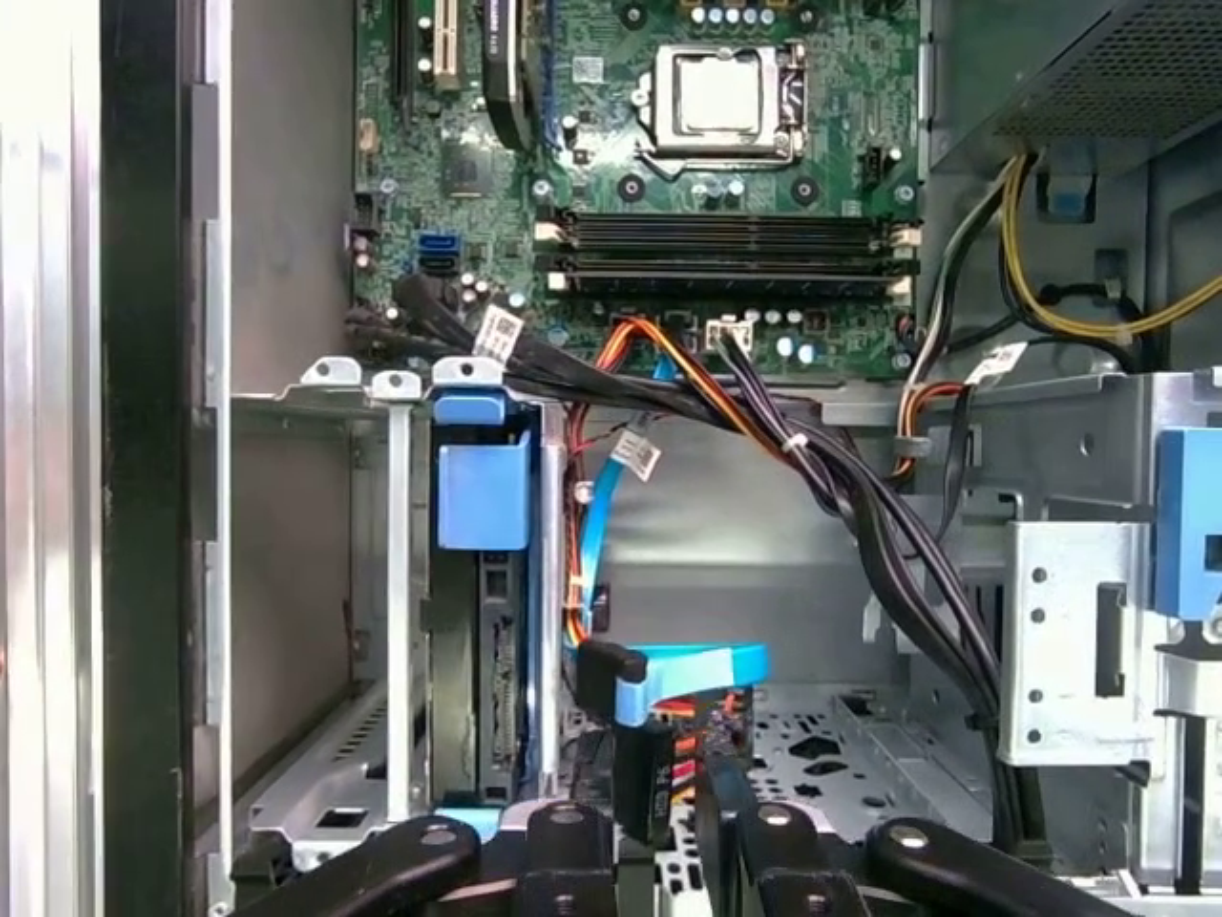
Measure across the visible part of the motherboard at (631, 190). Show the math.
True size ≈ 24.3 cm
Endpoints: (356, 190), (917, 190)
Size in pixels = 917 − 356 = 561 px
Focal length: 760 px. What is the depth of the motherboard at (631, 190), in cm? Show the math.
Distance = focal length × true size / size in pixels = 760 × 24.3 / 561 = 32.9 cm
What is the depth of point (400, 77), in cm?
31.6
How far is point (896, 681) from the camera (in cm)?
34.7
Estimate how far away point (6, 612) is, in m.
0.352
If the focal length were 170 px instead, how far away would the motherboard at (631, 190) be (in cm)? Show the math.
Distance = focal length × true size / size in pixels = 170 × 24.3 / 561 = 7.4 cm
